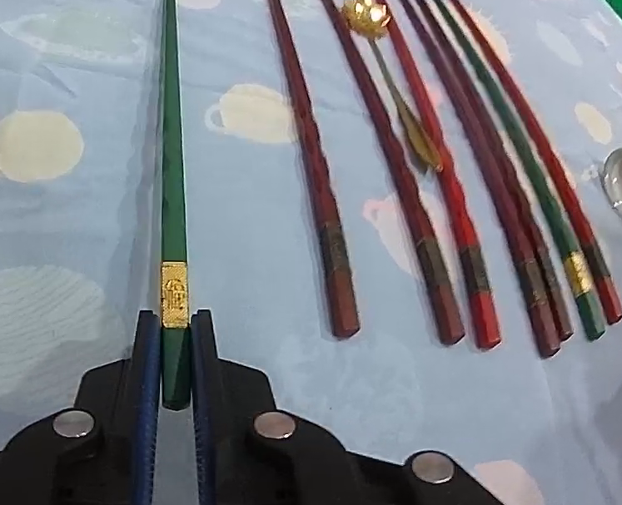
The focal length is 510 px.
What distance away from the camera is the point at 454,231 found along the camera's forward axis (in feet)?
0.658

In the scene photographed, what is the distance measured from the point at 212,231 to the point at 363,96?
0.346 ft

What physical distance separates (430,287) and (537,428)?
69 mm

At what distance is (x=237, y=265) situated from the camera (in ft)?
0.530

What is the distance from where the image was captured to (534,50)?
1.042 ft

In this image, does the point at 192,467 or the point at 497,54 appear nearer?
the point at 192,467

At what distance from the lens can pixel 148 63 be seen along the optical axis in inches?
7.62

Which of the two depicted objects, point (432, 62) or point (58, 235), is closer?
point (58, 235)

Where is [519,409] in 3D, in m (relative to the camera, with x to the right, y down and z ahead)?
(0.078, 0.057, 0.170)

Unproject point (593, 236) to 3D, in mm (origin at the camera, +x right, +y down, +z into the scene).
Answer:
(142, -3, 227)

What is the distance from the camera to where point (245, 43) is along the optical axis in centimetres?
21.9

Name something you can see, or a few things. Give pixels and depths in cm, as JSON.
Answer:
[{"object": "green chopstick", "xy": [171, 151], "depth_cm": 16.8}, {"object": "small gold flower-ended spoon", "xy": [389, 69], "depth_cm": 24.5}]

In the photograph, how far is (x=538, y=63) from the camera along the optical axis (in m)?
0.308

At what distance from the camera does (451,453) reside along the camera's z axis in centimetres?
15.4

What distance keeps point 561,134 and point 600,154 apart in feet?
0.114

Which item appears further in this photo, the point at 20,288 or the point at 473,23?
the point at 473,23

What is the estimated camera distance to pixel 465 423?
0.161 meters

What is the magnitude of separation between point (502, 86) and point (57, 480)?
0.953 feet
